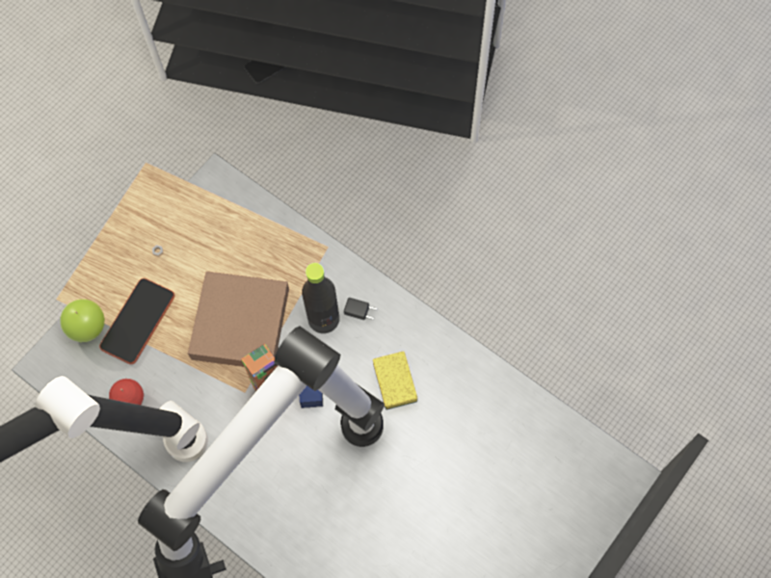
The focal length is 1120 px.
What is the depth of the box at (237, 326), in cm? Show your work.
Physical span ~ 16.9 cm
Endpoints: (232, 364), (244, 276)
Span in the image = sqrt((244 - 232)**2 + (364 - 276)**2) = 89 px
Distance = focal length * physical span / span in the image = 1120 * 16.9 / 89 = 212.7 cm
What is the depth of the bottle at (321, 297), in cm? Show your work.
Physical span ~ 5.5 cm
Endpoints: (304, 301), (335, 295)
Span in the image = sqrt((335 - 304)**2 + (301 - 295)**2) = 32 px
Distance = focal length * physical span / span in the image = 1120 * 5.5 / 32 = 192.5 cm
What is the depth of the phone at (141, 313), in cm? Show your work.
Physical span ~ 15.9 cm
Endpoints: (115, 357), (159, 284)
Span in the image = sqrt((159 - 115)**2 + (357 - 284)**2) = 85 px
Distance = focal length * physical span / span in the image = 1120 * 15.9 / 85 = 209.5 cm
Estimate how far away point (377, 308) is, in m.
2.091
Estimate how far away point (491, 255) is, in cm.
295.9
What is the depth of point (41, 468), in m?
2.767
